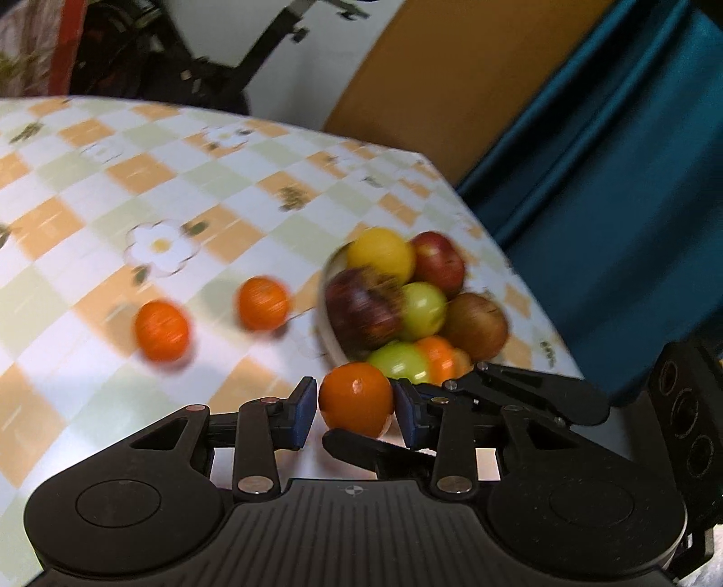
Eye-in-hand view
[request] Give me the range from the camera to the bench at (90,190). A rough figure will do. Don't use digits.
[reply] Twenty centimetres
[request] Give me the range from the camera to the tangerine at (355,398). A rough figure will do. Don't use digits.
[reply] Fourteen centimetres
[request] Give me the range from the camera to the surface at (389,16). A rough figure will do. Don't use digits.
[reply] Eighty-one centimetres
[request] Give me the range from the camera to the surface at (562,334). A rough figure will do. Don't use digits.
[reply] Fifty centimetres
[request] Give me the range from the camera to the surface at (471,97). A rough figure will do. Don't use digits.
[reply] Fifty-three centimetres
